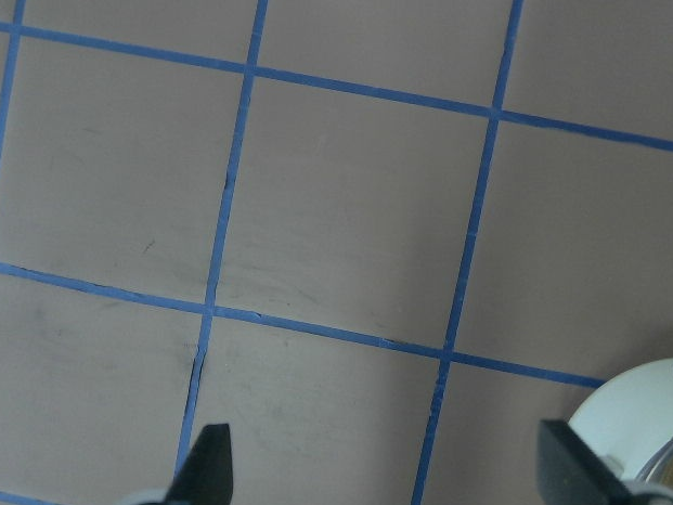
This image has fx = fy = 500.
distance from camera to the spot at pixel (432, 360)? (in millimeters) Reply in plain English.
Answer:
From the lens, the spot at pixel (432, 360) is about 493mm away.
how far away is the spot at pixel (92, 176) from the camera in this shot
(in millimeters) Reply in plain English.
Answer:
The distance from the camera to the spot at pixel (92, 176) is 503mm.
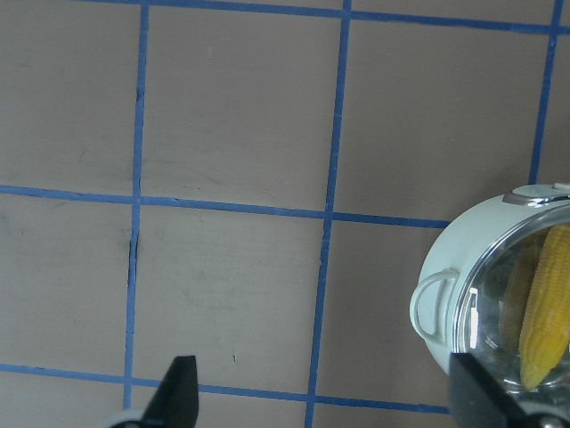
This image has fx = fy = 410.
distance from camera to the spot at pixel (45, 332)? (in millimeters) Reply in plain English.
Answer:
From the lens, the spot at pixel (45, 332) is about 538mm away.
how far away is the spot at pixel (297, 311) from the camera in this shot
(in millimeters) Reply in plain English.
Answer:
The distance from the camera to the spot at pixel (297, 311) is 523mm.
